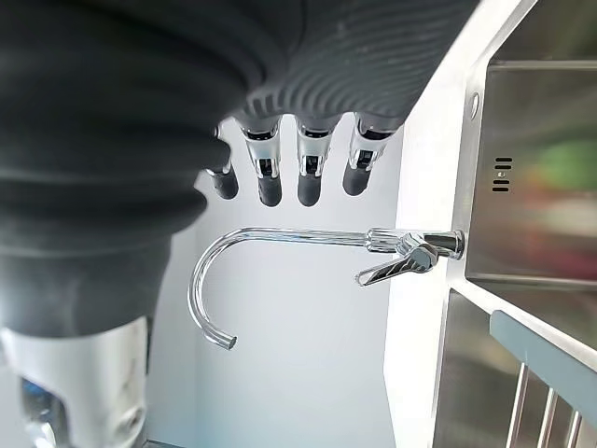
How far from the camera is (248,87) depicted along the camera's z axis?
6.3 cm

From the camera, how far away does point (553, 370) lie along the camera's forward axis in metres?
0.218

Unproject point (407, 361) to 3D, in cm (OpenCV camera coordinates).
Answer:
(34.1, 34.3, 82.1)

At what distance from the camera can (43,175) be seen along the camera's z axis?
4.3 cm

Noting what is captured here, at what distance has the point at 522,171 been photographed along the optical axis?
40.0 centimetres

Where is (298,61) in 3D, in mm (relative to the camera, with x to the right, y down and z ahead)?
(3, -41, 68)

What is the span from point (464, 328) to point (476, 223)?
178 millimetres

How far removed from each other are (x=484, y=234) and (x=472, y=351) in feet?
0.650

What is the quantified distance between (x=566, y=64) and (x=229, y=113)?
1.653 ft

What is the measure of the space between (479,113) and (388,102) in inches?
16.77

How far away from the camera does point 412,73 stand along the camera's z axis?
0.248 feet

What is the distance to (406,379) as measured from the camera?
80.0 cm

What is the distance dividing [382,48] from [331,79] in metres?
0.014

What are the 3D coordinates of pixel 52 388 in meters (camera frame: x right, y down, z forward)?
(-0.042, 0.027, 0.053)

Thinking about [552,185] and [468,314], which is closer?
[552,185]

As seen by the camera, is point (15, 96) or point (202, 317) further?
point (202, 317)

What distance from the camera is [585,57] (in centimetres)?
33.1

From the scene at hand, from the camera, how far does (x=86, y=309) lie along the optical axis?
5.2cm

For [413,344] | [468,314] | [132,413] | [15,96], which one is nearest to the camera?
[15,96]

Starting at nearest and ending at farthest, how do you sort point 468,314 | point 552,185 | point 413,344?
point 552,185 < point 468,314 < point 413,344

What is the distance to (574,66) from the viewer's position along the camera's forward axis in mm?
356

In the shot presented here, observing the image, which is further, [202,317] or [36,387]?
[202,317]

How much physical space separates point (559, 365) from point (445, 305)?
29.4 centimetres
